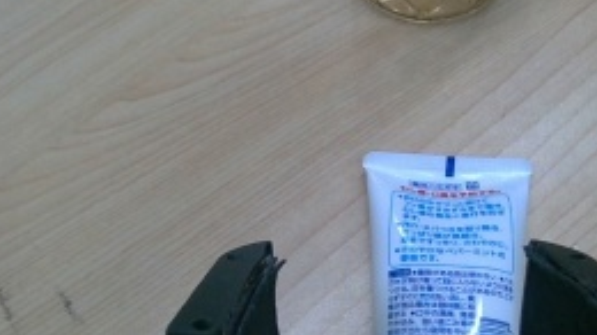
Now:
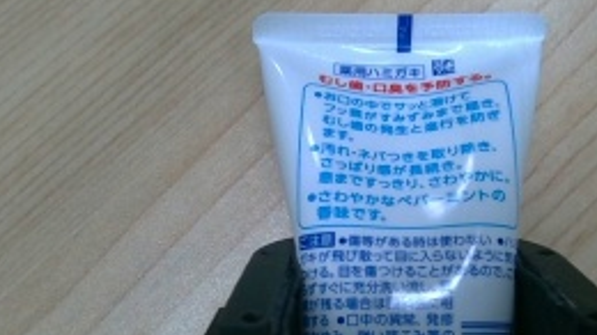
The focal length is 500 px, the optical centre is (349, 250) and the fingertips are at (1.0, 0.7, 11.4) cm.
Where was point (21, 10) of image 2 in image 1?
[222, 139]
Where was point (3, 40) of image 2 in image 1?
[209, 155]
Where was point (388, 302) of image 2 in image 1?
[439, 304]
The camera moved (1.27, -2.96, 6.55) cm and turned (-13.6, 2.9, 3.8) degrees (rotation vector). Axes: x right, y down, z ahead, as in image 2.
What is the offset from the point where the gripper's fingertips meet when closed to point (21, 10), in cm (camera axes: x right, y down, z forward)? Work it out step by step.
Same point in image 1: (222, 139)
Lens distortion: small
With the camera's turn undone = (222, 139) rotated by (13.6, -2.9, -3.8) degrees = (170, 13)
Disparity in x = 170 - 21 = 149 px
Pixels from centre = 170 - 349 = -179 px
Depth = (focal length * move right - pixels from centre * move ahead) / disparity = (500 * 1.27 - (-179) * 6.55) / 149 = (635 - (-1172.45)) / 149 = 1807.45 / 149 = 12.1 cm
Right of the camera = (x - centre x) * depth / focal length = (21 - 349) * 12.1 / 500 = -7.9 cm
Down from the camera = (y - centre y) * depth / focal length = (10 - 250) * 12.1 / 500 = -5.8 cm
From the fingertips = (right, down, depth) - fingertips = (-7.9, -5.8, 12.1) - (1.0, 0.7, 11.4) = (-8.9, -6.5, 0.7) cm
Between the fingers? no
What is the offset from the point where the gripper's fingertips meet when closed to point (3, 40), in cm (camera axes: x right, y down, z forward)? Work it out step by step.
Same point in image 1: (209, 155)
Lens distortion: small
With the camera's turn undone = (209, 155) rotated by (13.6, -2.9, -3.8) degrees = (158, 33)
Disparity in x = 158 - 3 = 155 px
Pixels from centre = 158 - 349 = -191 px
Depth = (focal length * move right - pixels from centre * move ahead) / disparity = (500 * 1.27 - (-191) * 6.55) / 155 = (635 - (-1251.05)) / 155 = 1886.05 / 155 = 12.2 cm
Right of the camera ~ -8.6 cm
Down from the camera ~ -5.2 cm
From the fingertips = (right, down, depth) - fingertips = (-8.6, -5.2, 12.2) - (1.0, 0.7, 11.4) = (-9.6, -5.9, 0.8) cm
Between the fingers? no
